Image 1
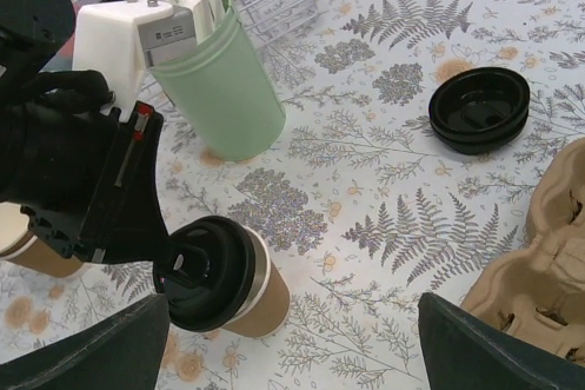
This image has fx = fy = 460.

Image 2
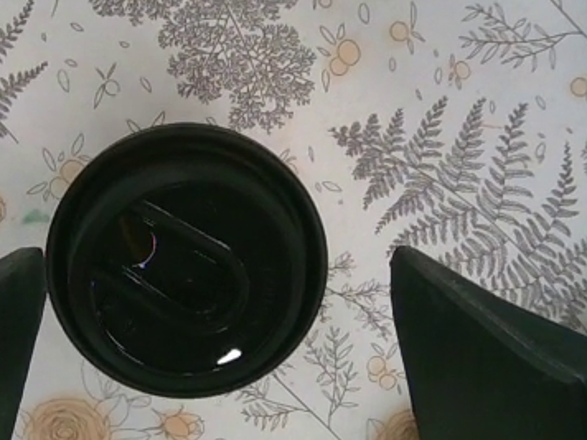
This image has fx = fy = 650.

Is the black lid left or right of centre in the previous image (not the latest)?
right
